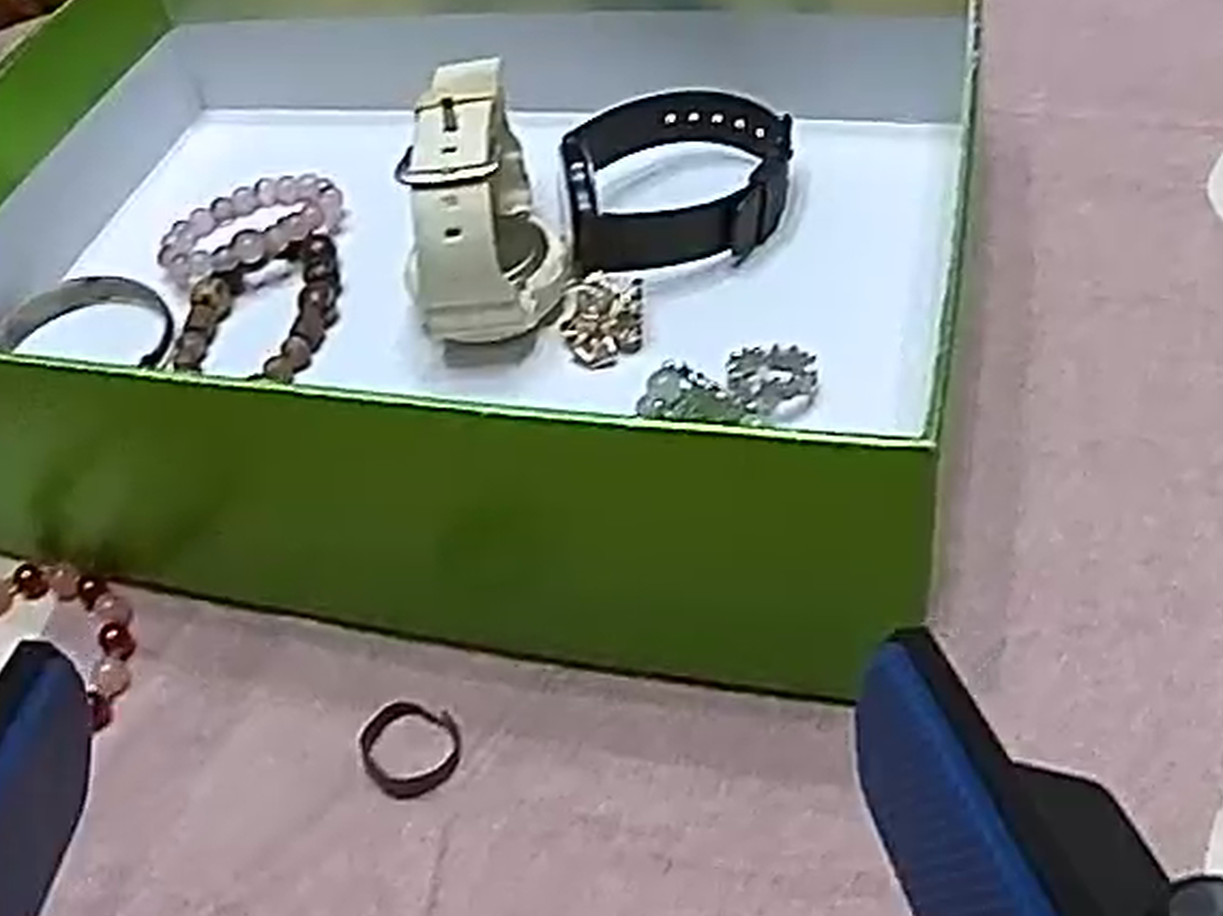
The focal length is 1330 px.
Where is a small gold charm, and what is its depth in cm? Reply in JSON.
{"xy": [601, 320], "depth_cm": 33.2}
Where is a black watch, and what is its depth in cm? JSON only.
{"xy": [732, 224], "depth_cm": 34.1}
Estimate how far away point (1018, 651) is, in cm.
24.5
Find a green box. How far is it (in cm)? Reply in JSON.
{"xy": [612, 543], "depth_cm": 23.3}
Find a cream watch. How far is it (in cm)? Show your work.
Location: (481, 271)
Endpoints: (424, 93), (514, 339)
Span in pixels = √((514 - 424)² + (339 - 93)²) = 262 px
Actual span ≈ 6.6 cm
Depth = focal length · actual span / span in pixels = 1330 · 6.6 / 262 = 33.5 cm
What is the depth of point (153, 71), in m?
0.45
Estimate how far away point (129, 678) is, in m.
0.29
